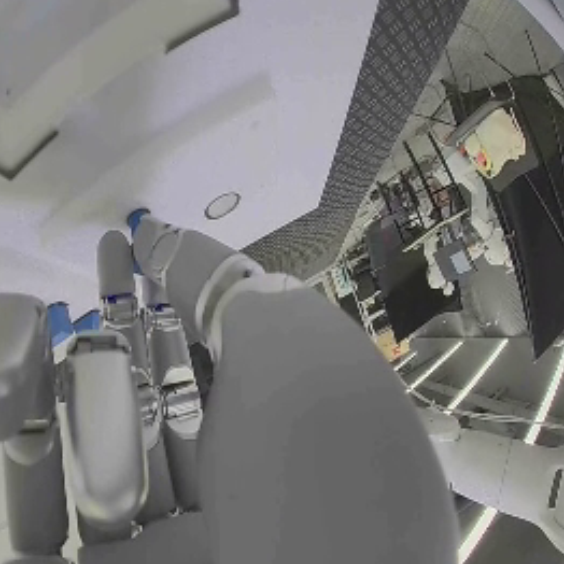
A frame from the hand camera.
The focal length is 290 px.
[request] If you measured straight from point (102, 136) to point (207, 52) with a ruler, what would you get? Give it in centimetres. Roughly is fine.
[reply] Approximately 4 centimetres.
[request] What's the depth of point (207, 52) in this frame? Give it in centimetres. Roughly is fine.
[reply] Approximately 8 centimetres.
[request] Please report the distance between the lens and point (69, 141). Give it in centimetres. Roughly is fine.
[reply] Approximately 7 centimetres.
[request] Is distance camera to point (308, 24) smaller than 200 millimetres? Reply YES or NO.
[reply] YES.
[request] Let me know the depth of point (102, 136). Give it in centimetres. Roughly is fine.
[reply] Approximately 8 centimetres.
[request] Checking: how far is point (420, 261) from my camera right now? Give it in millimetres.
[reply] Approximately 3270 millimetres.
